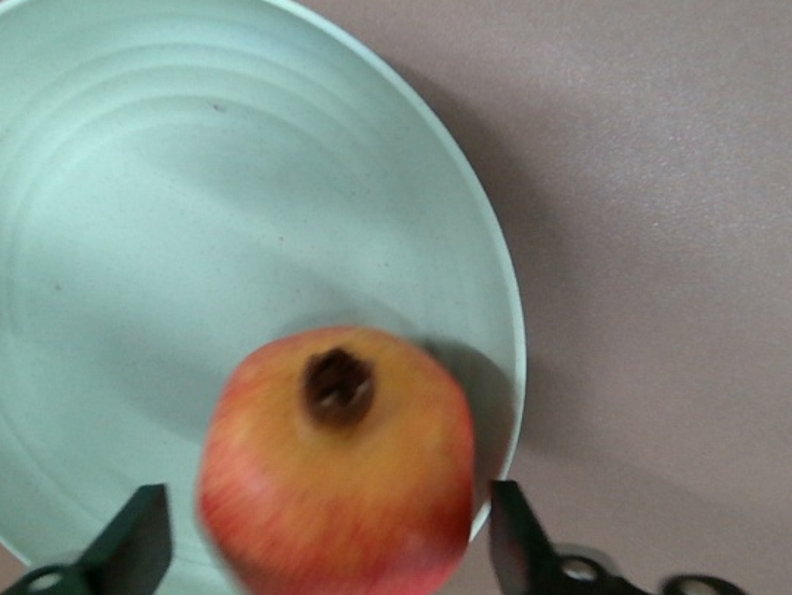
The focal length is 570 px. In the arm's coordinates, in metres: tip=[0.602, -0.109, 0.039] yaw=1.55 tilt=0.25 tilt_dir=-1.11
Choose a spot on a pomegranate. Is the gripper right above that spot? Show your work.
Pomegranate: pixel (337, 485)
Going straight down, the gripper lands at: (330, 510)
Error right in the image: about 0.010 m
Error up in the image: about 0.023 m
Image right, in the arm's axes = (cos(yaw), sin(yaw)) = (cos(1.55), sin(1.55)) = (0.021, 1.000)
Image up, in the arm's axes = (-sin(yaw), cos(yaw)) = (-1.000, 0.021)
Move = error right * image right + error up * image up = 0.010 * (0.021, 1.000) + 0.023 * (-1.000, 0.021) = (-0.023, 0.010) m
New position = tip + move = (0.602, -0.109) + (-0.023, 0.010) = (0.579, -0.099) m
Length of the move = sqrt((-0.023)^2 + 0.010^2) = 0.025 m
Lined up (within 0.02 m)? 0.025 >= 0.02, so no
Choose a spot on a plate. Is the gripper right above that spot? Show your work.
Plate: pixel (115, 241)
Going straight down, the gripper lands at: (330, 510)
Error right in the image: about -0.086 m
Error up in the image: about 0.072 m
Image right, in the arm's axes = (cos(yaw), sin(yaw)) = (cos(1.55), sin(1.55)) = (0.021, 1.000)
Image up, in the arm's axes = (-sin(yaw), cos(yaw)) = (-1.000, 0.021)
Move = error right * image right + error up * image up = -0.086 * (0.021, 1.000) + 0.072 * (-1.000, 0.021) = (-0.074, -0.084) m
New position = tip + move = (0.602, -0.109) + (-0.074, -0.084) = (0.528, -0.193) m
Length of the move = sqrt((-0.074)^2 + (-0.084)^2) = 0.112 m
Lined up (within 0.02 m)? 0.112 >= 0.02, so no
